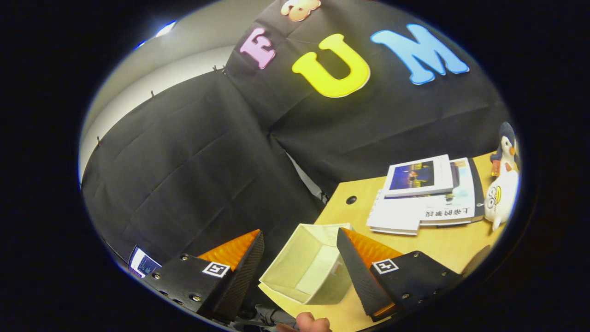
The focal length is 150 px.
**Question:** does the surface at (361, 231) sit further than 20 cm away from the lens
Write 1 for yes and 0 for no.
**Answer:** 1

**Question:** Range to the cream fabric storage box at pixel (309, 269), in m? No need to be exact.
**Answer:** Estimated at 0.42 m.

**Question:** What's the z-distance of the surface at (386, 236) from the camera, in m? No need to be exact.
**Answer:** I'd say 0.38 m.

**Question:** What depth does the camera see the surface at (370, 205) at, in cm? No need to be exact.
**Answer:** Roughly 56 cm.

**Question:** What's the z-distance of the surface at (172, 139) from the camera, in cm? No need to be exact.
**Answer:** Roughly 67 cm.

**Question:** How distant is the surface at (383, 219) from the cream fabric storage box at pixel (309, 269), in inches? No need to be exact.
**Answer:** 12 in

